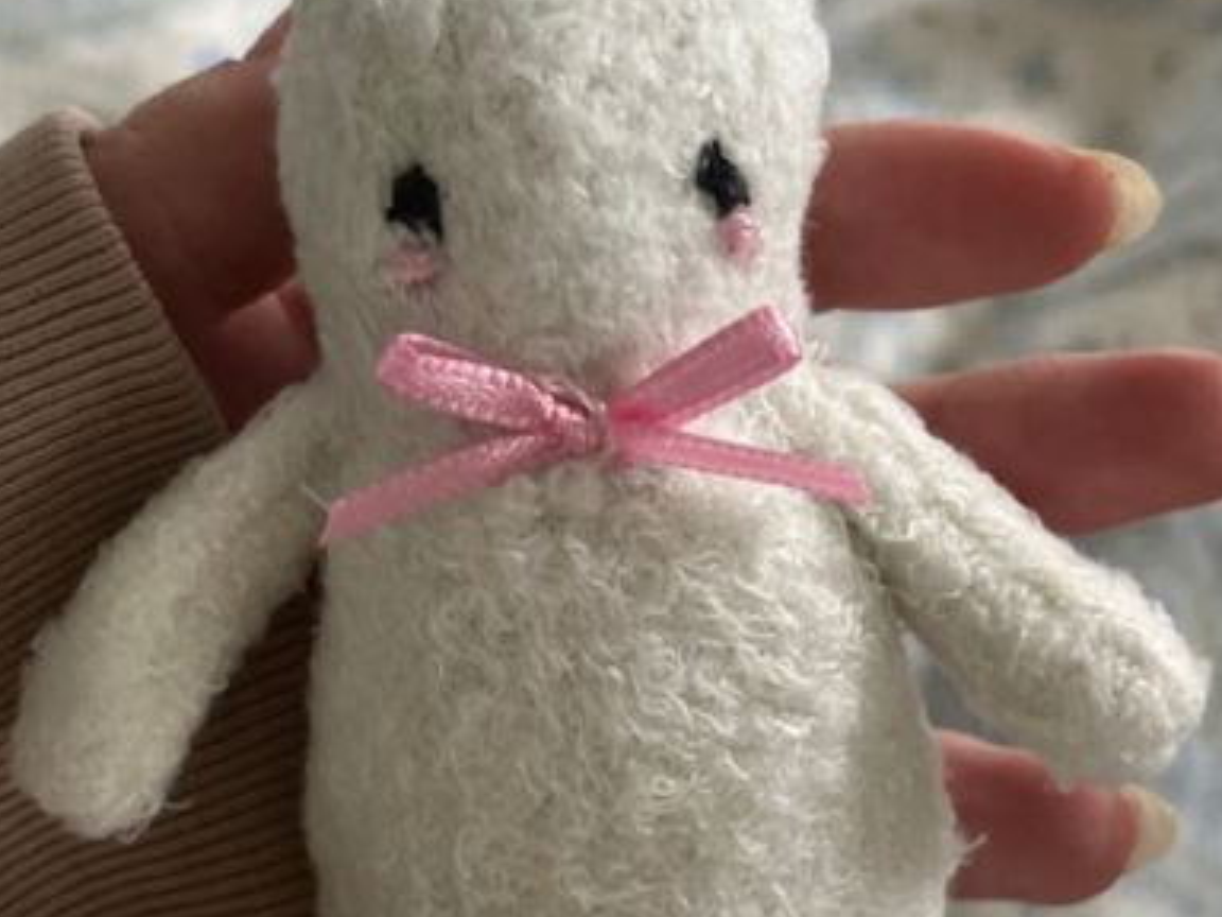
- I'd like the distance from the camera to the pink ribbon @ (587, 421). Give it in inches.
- It's roughly 12.7 inches from the lens.
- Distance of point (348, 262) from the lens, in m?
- It's about 0.330 meters away.
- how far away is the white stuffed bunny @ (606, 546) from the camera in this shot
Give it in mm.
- Somewhere near 325 millimeters.
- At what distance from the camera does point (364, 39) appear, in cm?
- About 32.5 centimeters.
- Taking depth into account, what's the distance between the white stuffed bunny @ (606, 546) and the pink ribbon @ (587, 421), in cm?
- That's roughly 1.0 centimeters.
